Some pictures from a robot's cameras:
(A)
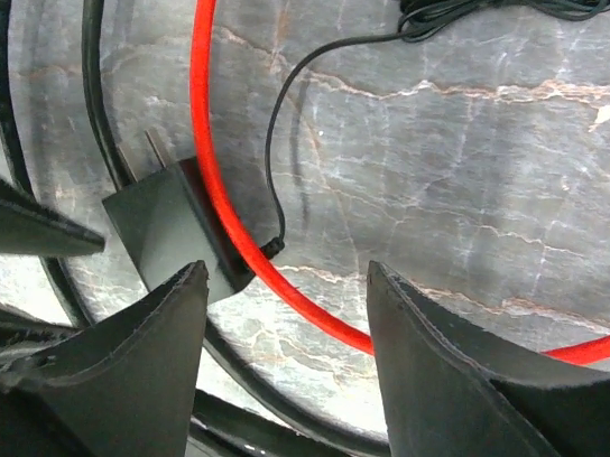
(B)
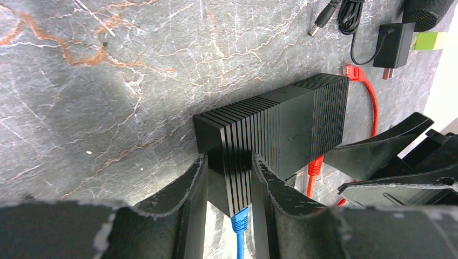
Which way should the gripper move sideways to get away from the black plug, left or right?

left

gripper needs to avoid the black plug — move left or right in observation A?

right

